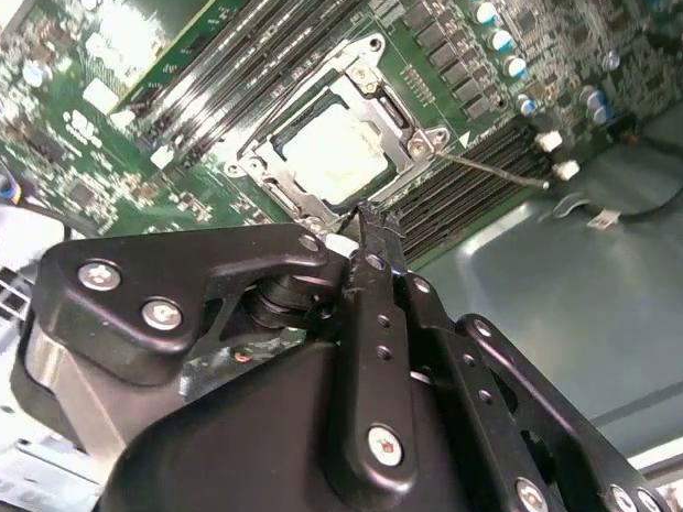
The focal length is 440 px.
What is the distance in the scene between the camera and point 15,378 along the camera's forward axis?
0.076m

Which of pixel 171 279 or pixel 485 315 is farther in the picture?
pixel 485 315

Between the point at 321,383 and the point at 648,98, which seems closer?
the point at 321,383

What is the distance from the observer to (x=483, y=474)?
68 millimetres

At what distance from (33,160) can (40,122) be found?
2.2 centimetres

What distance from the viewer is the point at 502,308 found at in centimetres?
21.4

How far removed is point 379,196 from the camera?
239 millimetres

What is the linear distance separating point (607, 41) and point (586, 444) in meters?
0.191

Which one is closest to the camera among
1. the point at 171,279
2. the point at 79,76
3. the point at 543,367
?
the point at 171,279

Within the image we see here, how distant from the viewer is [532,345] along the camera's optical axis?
0.190 metres

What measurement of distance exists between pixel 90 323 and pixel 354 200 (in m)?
0.183

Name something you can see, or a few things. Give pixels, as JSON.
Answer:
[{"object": "thin wire locking lever", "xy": [491, 170]}]

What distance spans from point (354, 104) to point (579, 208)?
126mm

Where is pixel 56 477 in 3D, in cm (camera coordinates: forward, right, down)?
(24.7, -16.3, 12.7)

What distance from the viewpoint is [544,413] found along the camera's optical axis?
9.7 cm

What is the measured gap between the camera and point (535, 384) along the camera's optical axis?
103 mm

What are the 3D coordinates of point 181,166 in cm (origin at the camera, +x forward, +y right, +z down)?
(21.5, -7.9, -4.4)

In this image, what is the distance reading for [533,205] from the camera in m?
0.244
